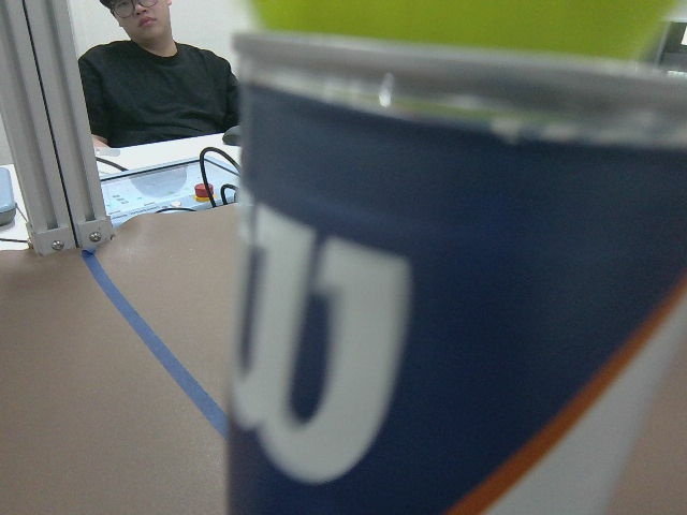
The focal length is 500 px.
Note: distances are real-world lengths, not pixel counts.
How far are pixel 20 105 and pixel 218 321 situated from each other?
24.0 centimetres

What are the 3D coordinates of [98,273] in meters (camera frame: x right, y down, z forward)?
(-0.214, 0.012, 0.435)

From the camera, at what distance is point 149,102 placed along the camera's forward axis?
1436mm

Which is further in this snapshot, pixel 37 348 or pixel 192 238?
pixel 192 238

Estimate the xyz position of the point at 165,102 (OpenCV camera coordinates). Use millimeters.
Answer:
(-523, -462, 1464)

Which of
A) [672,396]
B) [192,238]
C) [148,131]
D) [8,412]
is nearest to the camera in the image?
[8,412]

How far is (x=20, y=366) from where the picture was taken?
32.7 cm

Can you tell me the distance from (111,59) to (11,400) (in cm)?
136.4

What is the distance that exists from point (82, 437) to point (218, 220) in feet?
0.997

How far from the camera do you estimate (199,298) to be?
409 millimetres

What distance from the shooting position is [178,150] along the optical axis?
1.092m

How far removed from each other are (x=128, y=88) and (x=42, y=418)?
1332 millimetres

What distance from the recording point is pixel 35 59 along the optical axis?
395 millimetres

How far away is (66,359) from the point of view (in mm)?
335

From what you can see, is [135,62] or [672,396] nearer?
[672,396]

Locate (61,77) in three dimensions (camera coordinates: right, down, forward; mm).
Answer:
(-233, -150, 410)

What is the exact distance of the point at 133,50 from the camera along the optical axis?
143.7cm

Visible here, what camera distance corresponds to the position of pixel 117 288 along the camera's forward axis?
41.6 centimetres

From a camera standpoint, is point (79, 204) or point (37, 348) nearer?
point (37, 348)

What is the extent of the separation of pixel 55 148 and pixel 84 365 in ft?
0.685

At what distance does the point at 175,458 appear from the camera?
0.268 m

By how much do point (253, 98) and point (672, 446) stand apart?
0.299 metres

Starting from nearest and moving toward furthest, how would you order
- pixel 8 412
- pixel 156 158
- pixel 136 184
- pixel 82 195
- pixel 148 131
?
pixel 8 412 → pixel 82 195 → pixel 136 184 → pixel 156 158 → pixel 148 131
